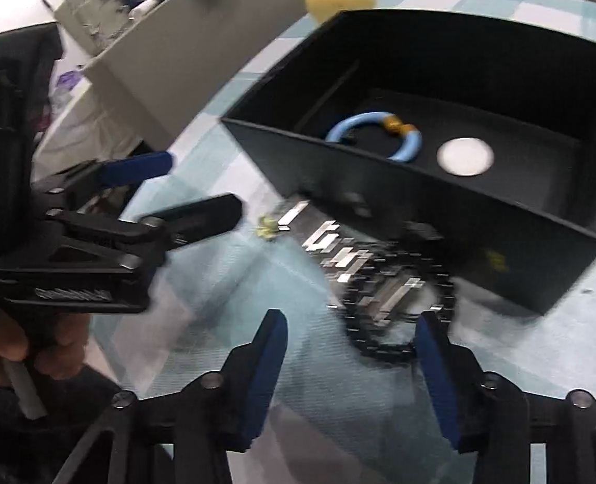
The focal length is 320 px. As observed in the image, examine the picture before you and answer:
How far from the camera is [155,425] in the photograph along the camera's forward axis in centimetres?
6.9

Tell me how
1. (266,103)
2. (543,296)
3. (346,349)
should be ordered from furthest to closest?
(266,103) > (346,349) > (543,296)

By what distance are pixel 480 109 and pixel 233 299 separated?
0.198 m

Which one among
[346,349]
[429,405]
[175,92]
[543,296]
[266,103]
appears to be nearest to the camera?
[543,296]

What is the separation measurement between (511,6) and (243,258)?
37.6 cm

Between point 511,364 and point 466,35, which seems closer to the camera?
point 511,364

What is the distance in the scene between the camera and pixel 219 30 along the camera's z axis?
0.357m

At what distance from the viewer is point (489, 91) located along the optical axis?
0.153 metres

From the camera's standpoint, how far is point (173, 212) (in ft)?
0.429

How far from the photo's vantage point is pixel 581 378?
3.42 inches

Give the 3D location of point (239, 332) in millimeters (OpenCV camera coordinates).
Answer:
(-35, 51, 176)

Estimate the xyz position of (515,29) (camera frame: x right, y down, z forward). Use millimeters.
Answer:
(104, -109, 107)

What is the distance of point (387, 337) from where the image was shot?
13.8 cm

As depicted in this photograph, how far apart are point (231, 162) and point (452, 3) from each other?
0.305 meters

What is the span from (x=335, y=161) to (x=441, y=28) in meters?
0.113

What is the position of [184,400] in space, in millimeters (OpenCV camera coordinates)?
(-31, 41, 73)

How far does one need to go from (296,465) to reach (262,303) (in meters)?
0.090

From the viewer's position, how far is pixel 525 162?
142 millimetres

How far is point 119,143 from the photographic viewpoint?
705mm

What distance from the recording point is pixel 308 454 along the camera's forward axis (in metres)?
0.128

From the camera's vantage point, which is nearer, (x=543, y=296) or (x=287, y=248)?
(x=543, y=296)

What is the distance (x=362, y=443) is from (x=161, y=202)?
0.254 meters
